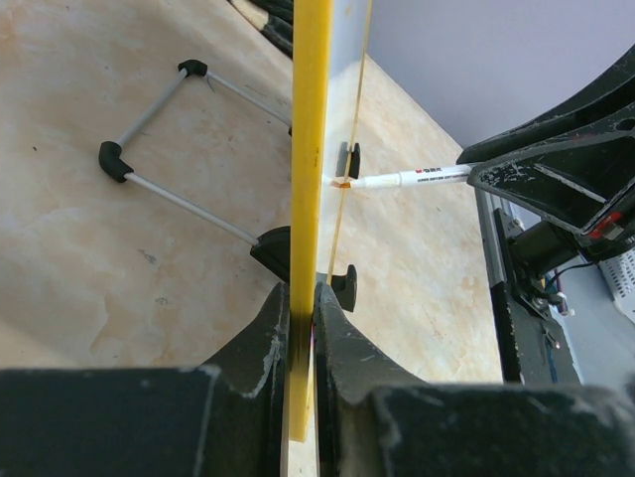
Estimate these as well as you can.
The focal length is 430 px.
> depth of pixel (223,286)
A) 0.379 meters B) 0.591 meters C) 0.244 meters
C
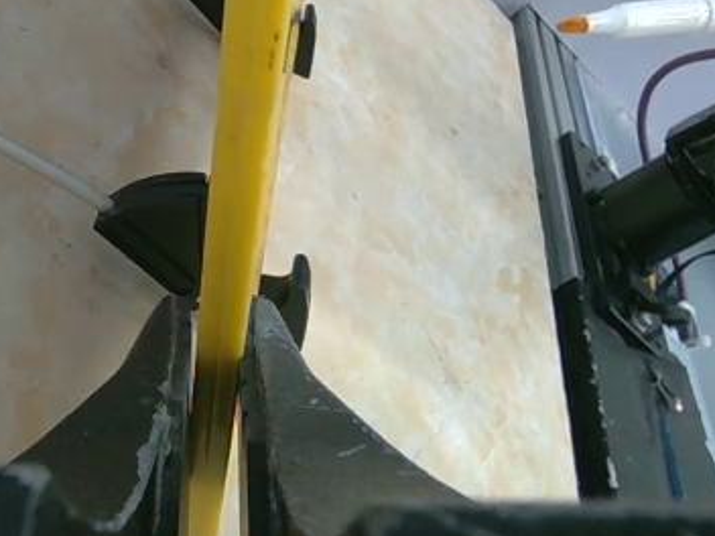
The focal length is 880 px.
> depth of pixel (707,362)
A) 0.676 meters B) 1.265 meters C) 2.369 meters
A
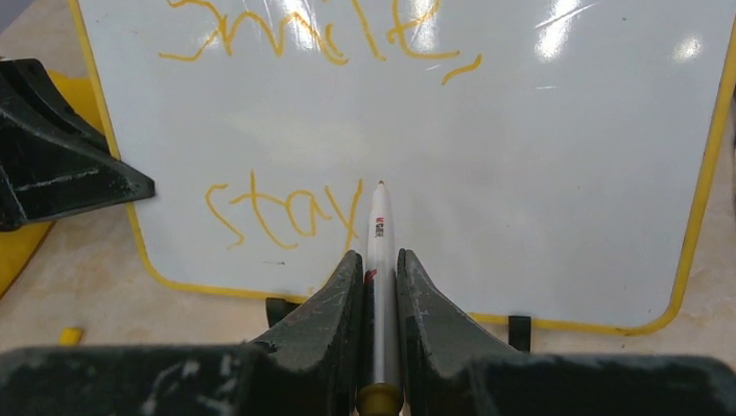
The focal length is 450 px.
> depth of pixel (418,43)
A) 0.227 meters B) 0.841 meters C) 0.118 meters D) 0.437 meters
A
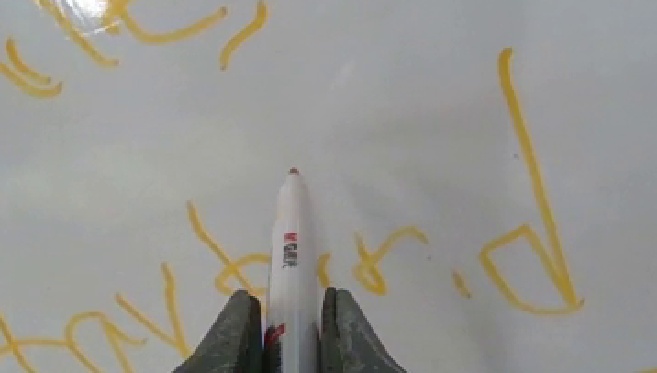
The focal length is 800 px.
> depth of pixel (17,302)
A) 0.168 meters B) 0.101 meters C) 0.061 meters D) 0.279 meters
D
